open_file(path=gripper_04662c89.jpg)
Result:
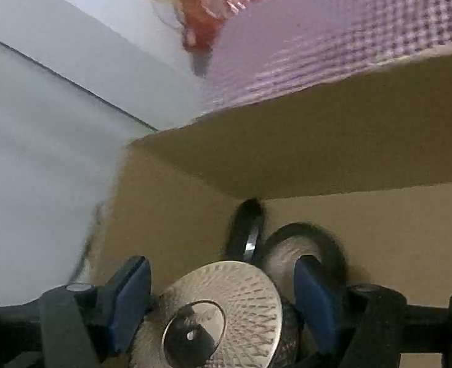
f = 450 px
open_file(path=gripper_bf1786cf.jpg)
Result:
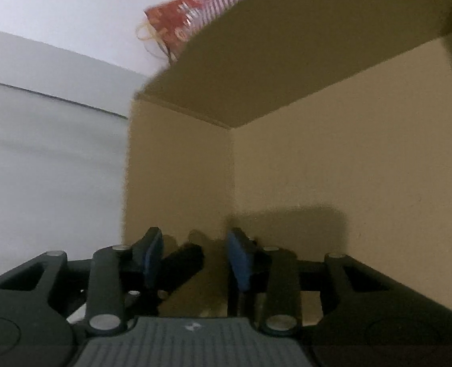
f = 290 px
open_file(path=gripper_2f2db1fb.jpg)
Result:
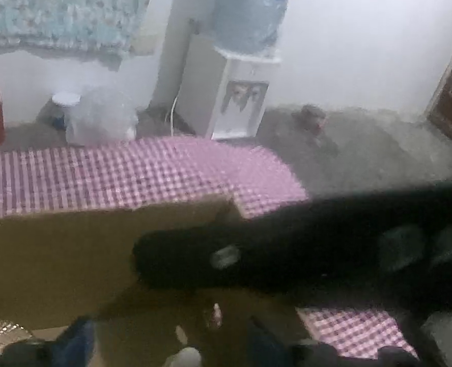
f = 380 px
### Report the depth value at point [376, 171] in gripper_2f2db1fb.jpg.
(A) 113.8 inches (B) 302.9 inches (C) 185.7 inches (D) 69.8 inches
D

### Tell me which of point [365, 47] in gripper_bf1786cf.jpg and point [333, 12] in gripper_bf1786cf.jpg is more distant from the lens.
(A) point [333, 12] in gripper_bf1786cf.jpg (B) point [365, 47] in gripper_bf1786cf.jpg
B

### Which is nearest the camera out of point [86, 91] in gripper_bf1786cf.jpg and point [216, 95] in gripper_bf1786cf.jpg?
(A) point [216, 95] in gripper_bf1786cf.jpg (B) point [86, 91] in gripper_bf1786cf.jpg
A

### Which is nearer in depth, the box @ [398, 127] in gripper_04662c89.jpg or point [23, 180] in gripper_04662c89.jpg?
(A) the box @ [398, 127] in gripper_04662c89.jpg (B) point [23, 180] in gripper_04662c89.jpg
A

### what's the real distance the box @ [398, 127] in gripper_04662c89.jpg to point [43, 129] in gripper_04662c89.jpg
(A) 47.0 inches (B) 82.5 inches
A

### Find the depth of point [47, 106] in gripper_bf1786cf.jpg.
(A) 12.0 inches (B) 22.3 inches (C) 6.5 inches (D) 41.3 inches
D

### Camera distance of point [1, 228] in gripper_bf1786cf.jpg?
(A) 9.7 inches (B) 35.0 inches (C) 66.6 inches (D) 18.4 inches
B

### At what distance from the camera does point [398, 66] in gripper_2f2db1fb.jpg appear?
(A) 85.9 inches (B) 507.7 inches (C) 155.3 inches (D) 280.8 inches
A

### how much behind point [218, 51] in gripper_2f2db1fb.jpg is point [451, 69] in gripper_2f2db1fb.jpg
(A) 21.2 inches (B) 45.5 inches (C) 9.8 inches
B

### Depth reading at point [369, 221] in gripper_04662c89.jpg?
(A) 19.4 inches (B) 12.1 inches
B

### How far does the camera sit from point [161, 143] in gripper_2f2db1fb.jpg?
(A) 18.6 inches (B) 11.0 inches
A

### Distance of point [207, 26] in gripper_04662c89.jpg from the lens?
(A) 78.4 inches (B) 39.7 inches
B

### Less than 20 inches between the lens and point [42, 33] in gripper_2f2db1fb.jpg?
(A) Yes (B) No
B

